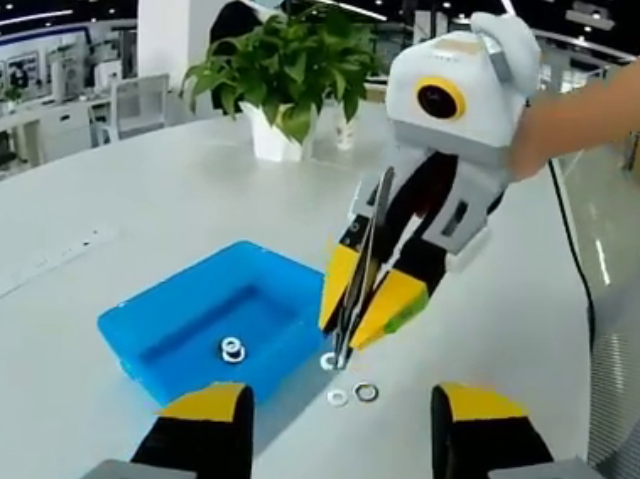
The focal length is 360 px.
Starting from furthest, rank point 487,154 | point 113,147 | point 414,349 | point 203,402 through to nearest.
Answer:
point 113,147 → point 414,349 → point 487,154 → point 203,402

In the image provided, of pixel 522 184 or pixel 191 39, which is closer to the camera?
pixel 522 184

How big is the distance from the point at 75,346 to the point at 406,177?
12.34 inches

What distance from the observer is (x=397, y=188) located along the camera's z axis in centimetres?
20.8

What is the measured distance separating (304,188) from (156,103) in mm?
2320

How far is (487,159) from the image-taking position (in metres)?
0.18

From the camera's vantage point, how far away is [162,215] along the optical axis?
19.87 inches

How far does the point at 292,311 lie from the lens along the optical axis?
0.33 m

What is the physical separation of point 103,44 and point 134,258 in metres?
6.12

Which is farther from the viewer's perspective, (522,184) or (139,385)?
(522,184)

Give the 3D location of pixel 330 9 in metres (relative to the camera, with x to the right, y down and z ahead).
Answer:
(0.015, -0.460, 0.607)

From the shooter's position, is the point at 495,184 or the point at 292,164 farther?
the point at 292,164

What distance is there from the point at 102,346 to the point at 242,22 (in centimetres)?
155.2

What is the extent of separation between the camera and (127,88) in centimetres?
210.8

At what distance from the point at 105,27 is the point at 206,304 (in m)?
6.30

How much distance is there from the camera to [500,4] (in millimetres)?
4052

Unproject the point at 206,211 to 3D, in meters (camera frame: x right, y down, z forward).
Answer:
(-0.171, -0.041, 0.520)

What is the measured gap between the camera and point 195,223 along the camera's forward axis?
0.48m

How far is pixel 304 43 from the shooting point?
568 mm

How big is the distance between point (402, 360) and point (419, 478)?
0.361 feet

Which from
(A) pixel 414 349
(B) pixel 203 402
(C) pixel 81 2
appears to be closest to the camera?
(B) pixel 203 402

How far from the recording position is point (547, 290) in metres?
0.36

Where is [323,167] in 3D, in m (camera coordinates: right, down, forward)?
(0.006, -0.148, 0.729)
